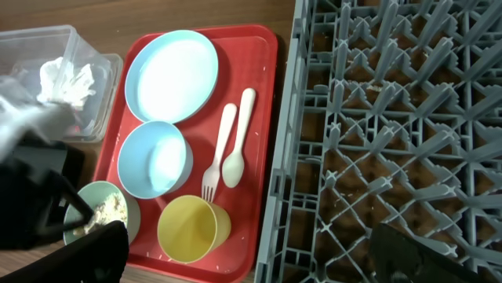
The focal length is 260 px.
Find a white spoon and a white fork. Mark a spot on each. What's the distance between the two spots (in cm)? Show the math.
White spoon: pixel (238, 141), depth: about 39.0 cm
White fork: pixel (218, 153), depth: about 39.3 cm
Offset across the image: about 3.5 cm
Depth offset = 39.3 - 39.0 = 0.3 cm
Straight-line distance = sqrt(offset across the image^2 + depth offset^2) = sqrt(3.5^2 + 0.3^2) = 3.5 cm
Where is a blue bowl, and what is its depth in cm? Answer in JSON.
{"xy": [153, 160], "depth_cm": 42.2}
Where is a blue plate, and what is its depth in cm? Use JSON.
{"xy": [173, 75], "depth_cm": 46.5}
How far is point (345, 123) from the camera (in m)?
0.351
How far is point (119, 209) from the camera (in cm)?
40.5
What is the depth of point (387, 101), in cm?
31.1
